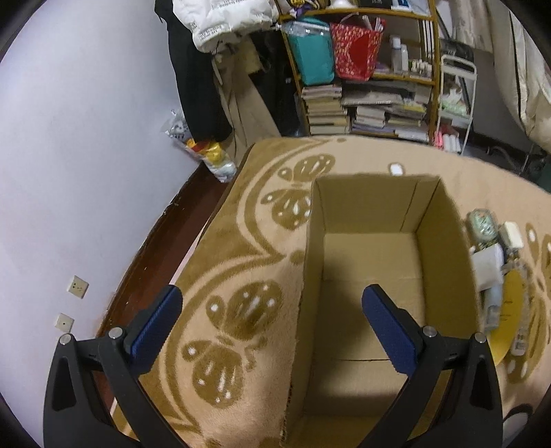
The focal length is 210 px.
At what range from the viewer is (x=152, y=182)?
943 millimetres

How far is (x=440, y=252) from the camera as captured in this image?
0.577ft

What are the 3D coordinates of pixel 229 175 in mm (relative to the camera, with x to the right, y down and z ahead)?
(-238, -279, 1146)

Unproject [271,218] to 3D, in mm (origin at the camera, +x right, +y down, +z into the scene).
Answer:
(-2, -11, 363)

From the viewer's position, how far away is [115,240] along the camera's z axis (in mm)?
812

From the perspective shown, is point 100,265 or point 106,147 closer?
point 106,147

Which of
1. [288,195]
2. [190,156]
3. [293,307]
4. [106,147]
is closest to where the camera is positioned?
[293,307]

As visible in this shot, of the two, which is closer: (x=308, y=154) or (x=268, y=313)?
(x=268, y=313)

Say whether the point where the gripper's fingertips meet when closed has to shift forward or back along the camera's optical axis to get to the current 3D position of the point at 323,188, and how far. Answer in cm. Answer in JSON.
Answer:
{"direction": "forward", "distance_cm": 8.9}

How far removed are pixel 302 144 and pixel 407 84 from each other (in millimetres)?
767

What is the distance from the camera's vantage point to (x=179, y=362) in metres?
0.24

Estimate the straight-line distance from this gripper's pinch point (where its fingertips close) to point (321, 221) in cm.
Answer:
13.6

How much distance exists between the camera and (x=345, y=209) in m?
0.24

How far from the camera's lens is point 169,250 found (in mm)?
1031

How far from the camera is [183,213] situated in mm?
1133

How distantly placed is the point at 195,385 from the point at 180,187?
43.01 inches

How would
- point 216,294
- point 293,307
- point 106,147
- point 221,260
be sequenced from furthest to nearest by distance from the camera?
point 106,147, point 221,260, point 216,294, point 293,307

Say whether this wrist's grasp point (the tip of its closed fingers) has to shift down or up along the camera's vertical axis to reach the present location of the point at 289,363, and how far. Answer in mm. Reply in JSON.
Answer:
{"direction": "down", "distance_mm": 128}

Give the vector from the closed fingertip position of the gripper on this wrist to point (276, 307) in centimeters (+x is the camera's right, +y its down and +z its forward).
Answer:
(0.5, 7.2, 13.4)

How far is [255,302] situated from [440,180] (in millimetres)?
275

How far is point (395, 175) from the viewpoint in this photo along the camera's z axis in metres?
0.19

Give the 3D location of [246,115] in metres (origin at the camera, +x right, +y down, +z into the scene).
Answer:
(-0.127, -0.539, 0.946)

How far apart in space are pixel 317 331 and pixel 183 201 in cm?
109.4

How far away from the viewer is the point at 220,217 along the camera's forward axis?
0.41m

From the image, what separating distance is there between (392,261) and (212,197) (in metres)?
1.09

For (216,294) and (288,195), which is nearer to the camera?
(216,294)

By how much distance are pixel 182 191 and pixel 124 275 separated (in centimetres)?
56.7
